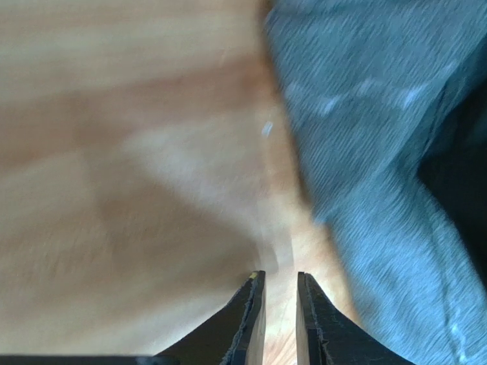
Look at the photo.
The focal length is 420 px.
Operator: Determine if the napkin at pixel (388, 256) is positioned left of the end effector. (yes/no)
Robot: no
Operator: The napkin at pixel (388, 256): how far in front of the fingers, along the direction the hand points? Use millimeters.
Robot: 26
